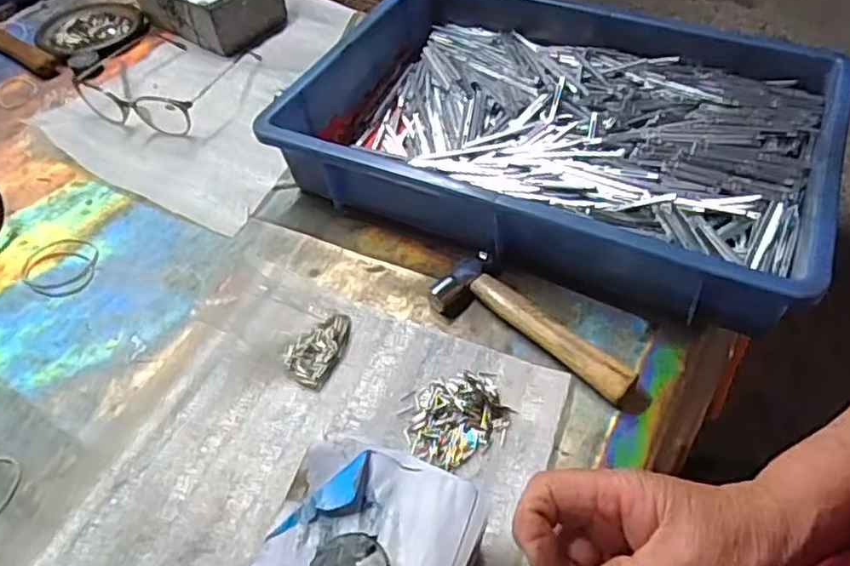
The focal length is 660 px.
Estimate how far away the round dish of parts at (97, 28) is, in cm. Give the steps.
Opposite edges: (34, 36), (146, 24)
Physical span ≈ 12.9 cm
Span in pixels = √((146 − 34)² + (36 − 24)²) = 113 px
Distance = focal length × physical span / span in pixels = 660 × 12.9 / 113 = 75.3 cm
